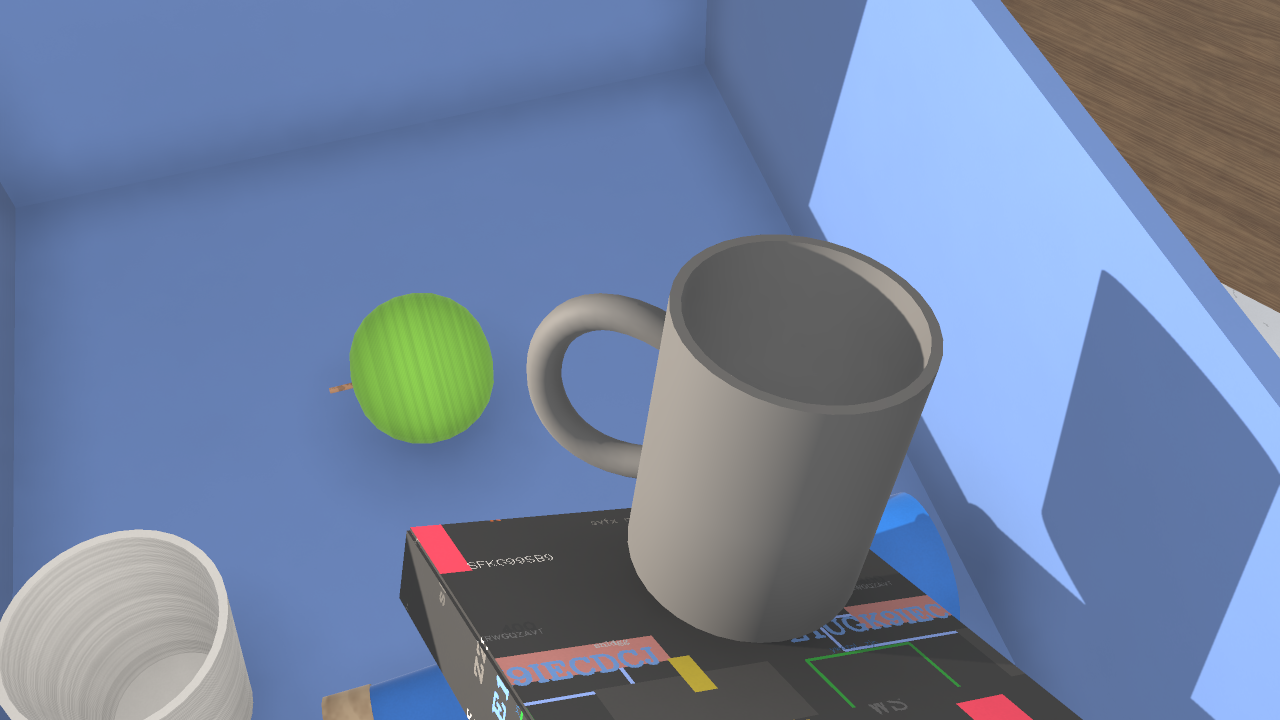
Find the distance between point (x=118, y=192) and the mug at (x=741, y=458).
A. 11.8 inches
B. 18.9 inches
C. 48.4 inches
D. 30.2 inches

B

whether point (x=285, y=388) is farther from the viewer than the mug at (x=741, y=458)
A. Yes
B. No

A

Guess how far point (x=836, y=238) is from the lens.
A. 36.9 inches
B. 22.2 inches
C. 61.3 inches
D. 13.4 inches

B

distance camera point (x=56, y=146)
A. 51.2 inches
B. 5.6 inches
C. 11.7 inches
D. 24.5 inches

D

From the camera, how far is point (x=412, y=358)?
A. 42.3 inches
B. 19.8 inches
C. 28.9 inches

B

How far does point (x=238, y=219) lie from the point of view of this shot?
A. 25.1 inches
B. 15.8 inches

A

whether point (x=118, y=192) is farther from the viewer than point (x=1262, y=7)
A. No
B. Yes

A

